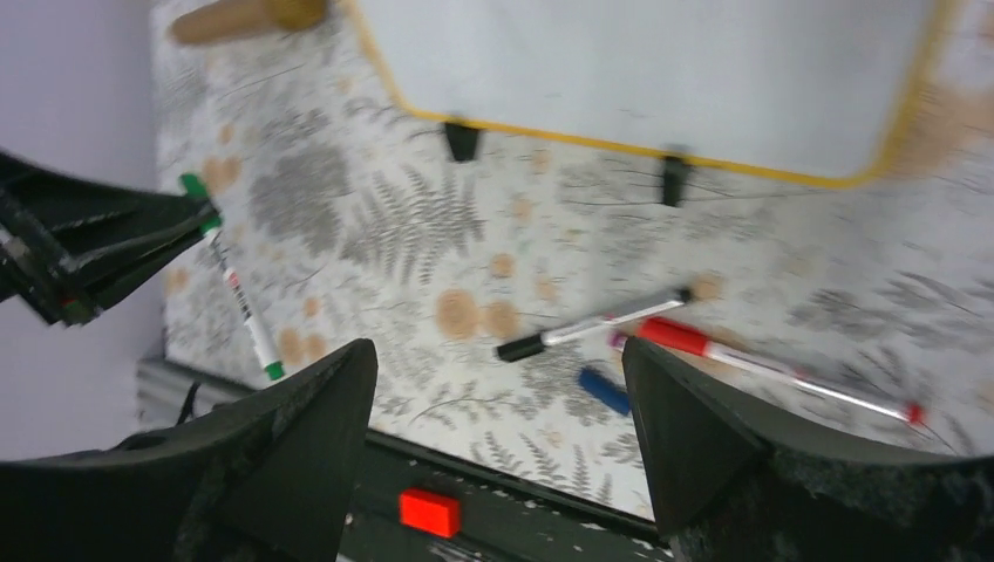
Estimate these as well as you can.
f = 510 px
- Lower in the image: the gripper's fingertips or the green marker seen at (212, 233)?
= the gripper's fingertips
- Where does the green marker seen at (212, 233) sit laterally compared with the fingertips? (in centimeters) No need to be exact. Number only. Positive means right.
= -18
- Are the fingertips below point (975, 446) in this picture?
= no
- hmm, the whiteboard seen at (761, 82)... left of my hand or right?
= right
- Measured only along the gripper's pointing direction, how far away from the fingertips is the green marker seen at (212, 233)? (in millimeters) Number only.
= 150
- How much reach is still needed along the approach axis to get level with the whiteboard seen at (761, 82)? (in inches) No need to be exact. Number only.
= 5
